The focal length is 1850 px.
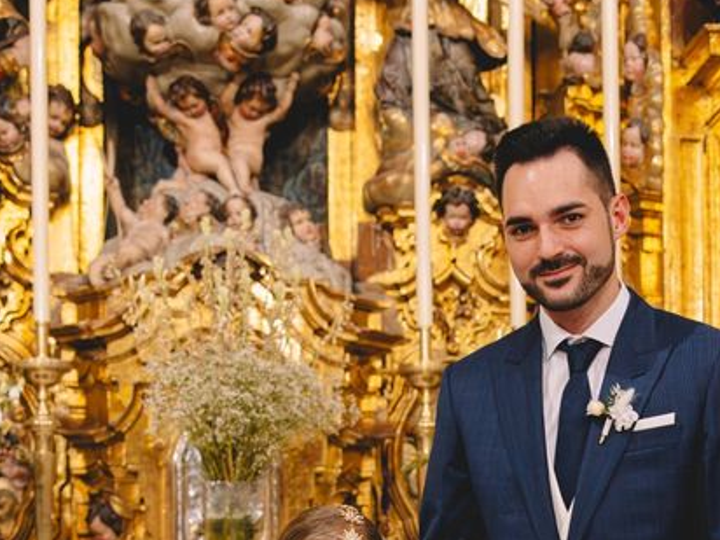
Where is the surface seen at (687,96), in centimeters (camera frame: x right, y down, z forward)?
(120, -64, 677)

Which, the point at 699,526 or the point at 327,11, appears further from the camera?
the point at 327,11

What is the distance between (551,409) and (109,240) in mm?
4092

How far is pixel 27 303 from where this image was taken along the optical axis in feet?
22.1

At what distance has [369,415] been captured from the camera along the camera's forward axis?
21.2 feet

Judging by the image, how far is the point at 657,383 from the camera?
2806mm

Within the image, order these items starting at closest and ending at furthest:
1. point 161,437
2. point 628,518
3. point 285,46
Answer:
point 628,518 < point 161,437 < point 285,46

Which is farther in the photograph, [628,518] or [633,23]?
[633,23]

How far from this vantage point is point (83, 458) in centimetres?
641

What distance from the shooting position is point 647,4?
6.85 metres

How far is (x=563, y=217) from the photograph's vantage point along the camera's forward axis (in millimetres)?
2804

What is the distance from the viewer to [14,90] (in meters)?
6.89

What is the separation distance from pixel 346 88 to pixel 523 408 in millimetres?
4195

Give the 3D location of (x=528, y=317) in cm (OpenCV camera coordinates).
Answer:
(58, 16, 632)

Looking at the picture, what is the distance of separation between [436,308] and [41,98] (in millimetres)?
1887

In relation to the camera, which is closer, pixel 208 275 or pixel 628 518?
pixel 628 518

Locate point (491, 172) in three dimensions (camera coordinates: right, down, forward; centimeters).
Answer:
(48, -36, 673)

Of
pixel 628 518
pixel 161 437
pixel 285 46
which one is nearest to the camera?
pixel 628 518

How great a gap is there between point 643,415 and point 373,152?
420 cm

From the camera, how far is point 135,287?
6.10m

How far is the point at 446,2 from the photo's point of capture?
691cm

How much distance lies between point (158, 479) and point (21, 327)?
0.98 metres

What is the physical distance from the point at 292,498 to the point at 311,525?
116 inches
